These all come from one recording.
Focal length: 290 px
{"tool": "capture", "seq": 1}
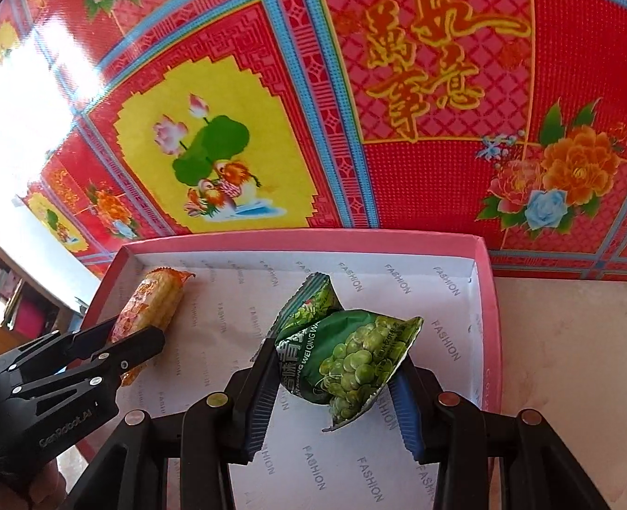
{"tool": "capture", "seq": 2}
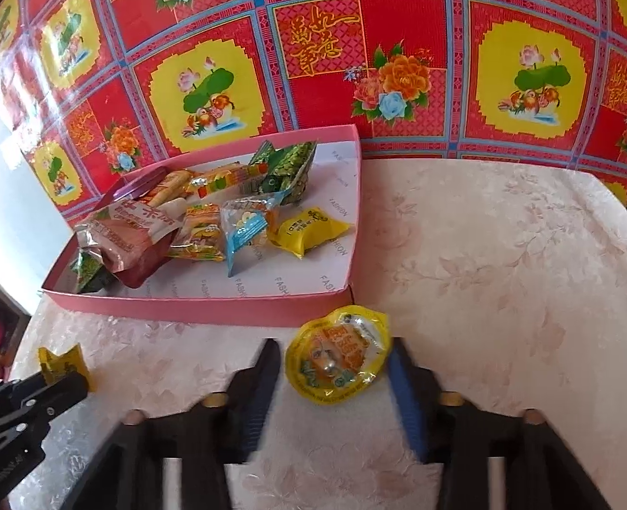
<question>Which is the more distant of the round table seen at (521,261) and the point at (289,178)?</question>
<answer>The point at (289,178).</answer>
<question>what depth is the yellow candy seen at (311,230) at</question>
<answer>163 millimetres.</answer>
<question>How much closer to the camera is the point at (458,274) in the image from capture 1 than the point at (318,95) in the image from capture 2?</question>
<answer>78 millimetres.</answer>
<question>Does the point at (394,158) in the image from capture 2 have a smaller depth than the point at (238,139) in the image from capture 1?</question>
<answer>No.</answer>
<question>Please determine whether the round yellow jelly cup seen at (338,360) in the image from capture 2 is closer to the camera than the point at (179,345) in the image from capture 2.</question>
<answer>Yes.</answer>
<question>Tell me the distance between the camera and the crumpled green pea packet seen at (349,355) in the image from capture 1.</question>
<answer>98 millimetres.</answer>
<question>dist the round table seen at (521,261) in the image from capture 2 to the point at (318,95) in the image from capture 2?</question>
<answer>198 millimetres.</answer>
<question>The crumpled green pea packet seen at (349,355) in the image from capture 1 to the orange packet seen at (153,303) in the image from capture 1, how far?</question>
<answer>144 millimetres.</answer>
